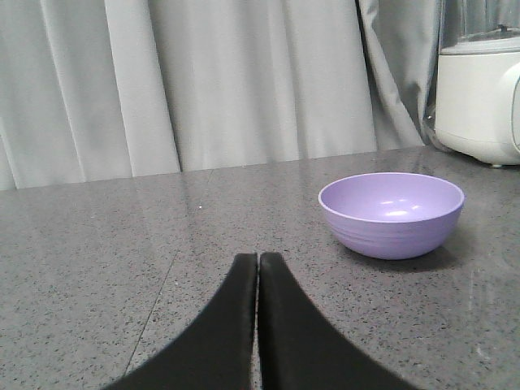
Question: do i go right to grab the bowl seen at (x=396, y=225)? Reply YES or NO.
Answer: YES

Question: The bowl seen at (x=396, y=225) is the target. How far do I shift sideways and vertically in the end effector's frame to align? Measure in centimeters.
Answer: 12 right and 9 down

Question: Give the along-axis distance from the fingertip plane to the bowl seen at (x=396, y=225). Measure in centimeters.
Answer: 21

